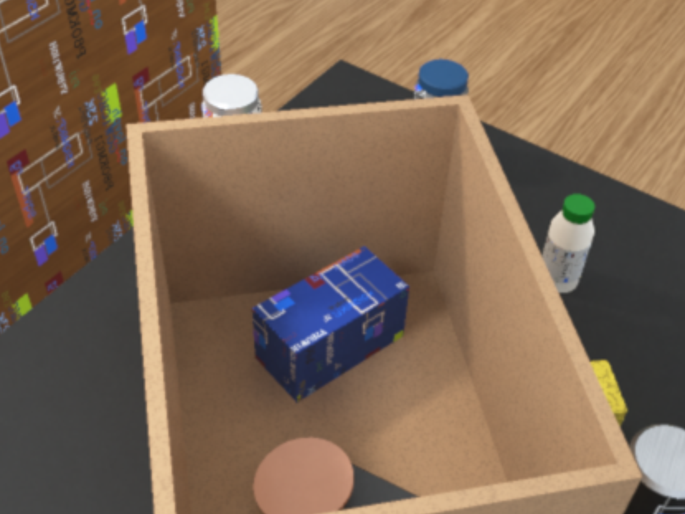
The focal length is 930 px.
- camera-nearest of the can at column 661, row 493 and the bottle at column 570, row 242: can
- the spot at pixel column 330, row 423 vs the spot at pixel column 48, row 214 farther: spot at pixel column 48, row 214
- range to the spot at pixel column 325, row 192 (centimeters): 88
